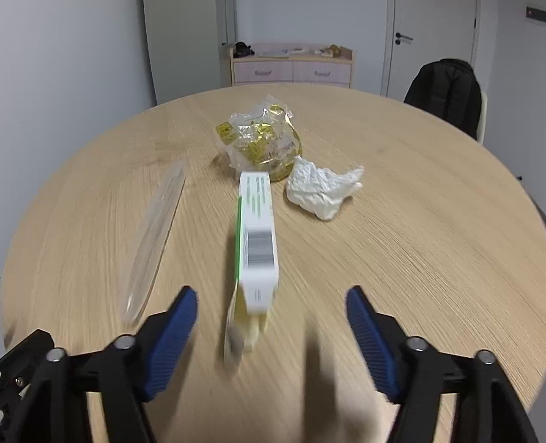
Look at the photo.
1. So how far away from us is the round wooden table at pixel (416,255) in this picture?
Depth: 19.8 centimetres.
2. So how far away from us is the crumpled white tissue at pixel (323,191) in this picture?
Depth: 21.8 centimetres.
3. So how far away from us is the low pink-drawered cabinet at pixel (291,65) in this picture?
Depth: 146.7 centimetres.
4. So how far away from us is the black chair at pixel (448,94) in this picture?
Depth: 73.6 centimetres.
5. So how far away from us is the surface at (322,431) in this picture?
Depth: 10.6 centimetres.
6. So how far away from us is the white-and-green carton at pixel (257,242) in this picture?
Depth: 13.3 centimetres.
